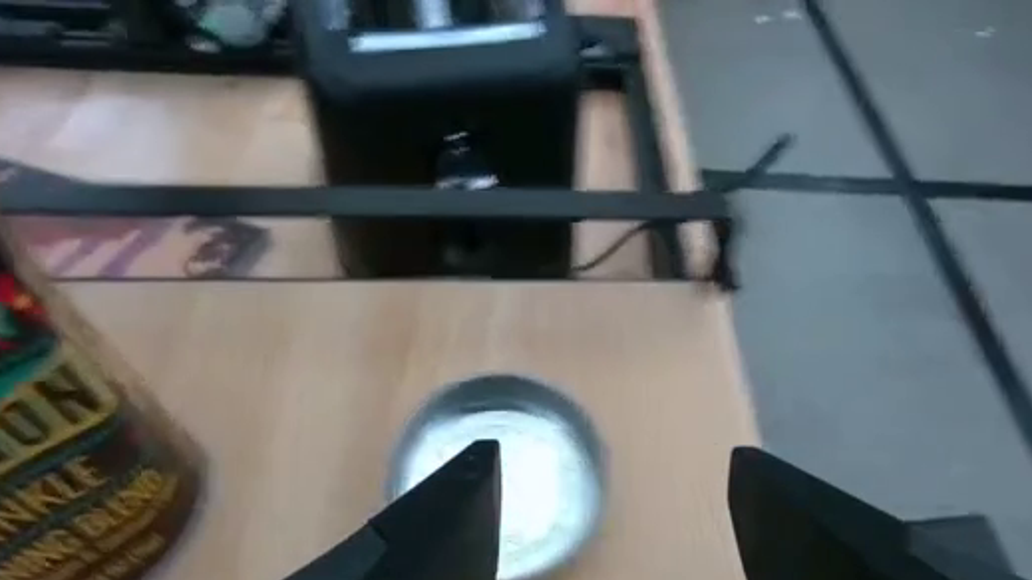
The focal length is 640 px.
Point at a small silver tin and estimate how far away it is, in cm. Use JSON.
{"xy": [504, 408], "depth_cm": 15.9}
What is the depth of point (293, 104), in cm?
48.0
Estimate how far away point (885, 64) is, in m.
2.058
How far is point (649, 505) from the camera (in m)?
0.157
